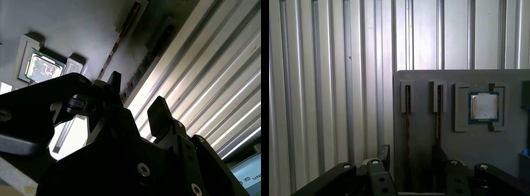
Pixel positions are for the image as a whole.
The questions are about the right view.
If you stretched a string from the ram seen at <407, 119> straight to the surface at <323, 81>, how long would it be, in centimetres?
11.9 centimetres
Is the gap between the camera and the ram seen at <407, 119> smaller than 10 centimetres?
No
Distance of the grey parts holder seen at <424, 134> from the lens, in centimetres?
20.4 centimetres
